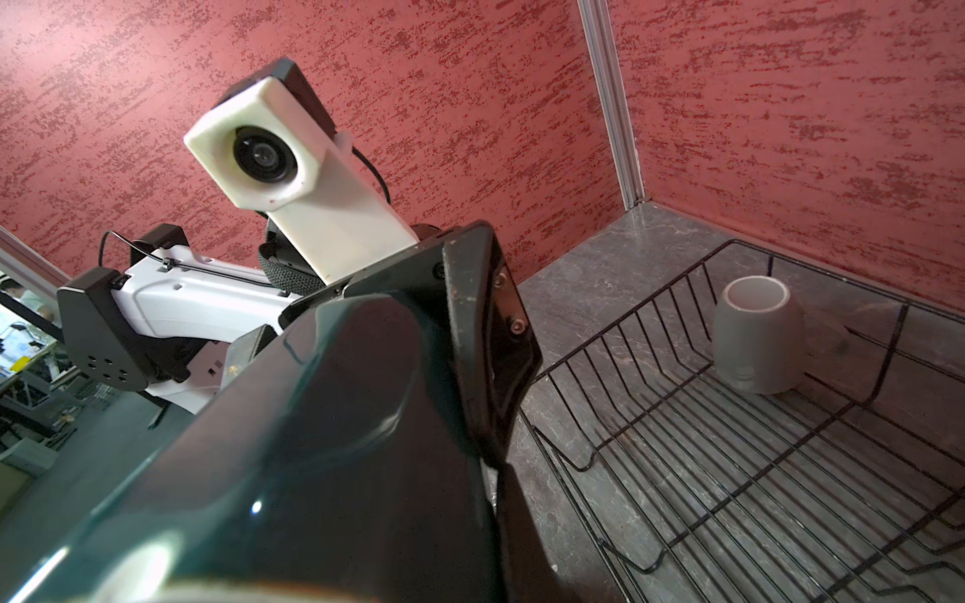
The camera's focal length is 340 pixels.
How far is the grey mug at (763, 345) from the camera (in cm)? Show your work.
Physical size ≈ 11.4 cm
Opposite edges: (734, 388), (796, 298)
Size in pixels = √((796 - 734)² + (388 - 298)²) = 109 px
Distance = focal length × physical size / size in pixels = 340 × 11.4 / 109 = 35.6 cm
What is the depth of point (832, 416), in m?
0.345
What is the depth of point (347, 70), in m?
0.561
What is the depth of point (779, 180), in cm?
48.3
